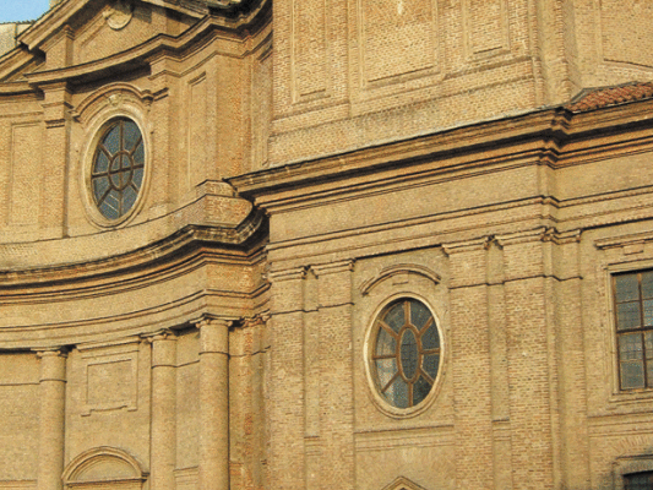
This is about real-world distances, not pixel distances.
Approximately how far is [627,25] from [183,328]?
37.9 ft

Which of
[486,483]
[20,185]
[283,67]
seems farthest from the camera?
[20,185]

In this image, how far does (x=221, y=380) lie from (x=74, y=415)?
5395 mm

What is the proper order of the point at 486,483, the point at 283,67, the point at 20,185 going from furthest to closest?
the point at 20,185 → the point at 283,67 → the point at 486,483

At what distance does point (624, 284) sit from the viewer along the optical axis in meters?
23.8

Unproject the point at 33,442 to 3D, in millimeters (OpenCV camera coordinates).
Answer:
(-7223, 4882, 32491)

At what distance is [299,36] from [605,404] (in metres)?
9.88

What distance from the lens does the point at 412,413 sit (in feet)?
80.6

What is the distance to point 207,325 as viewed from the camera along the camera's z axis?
28.9m

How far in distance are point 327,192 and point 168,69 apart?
789 cm

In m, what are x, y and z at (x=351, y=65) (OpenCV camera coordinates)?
(0.48, -3.59, 26.83)

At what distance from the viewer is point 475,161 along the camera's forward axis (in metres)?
24.5

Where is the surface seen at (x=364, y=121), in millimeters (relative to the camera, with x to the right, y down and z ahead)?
(739, -2412, 26301)

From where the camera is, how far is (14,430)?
107 ft

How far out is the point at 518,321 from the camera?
2355 centimetres

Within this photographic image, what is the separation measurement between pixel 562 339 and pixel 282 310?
5.66m

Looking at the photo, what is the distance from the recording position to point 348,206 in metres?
26.0

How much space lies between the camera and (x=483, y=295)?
79.0ft

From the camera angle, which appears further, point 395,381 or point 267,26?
point 267,26

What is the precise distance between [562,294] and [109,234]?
13063 mm

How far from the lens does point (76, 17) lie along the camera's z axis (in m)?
34.0

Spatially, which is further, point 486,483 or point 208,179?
point 208,179

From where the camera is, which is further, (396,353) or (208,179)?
(208,179)
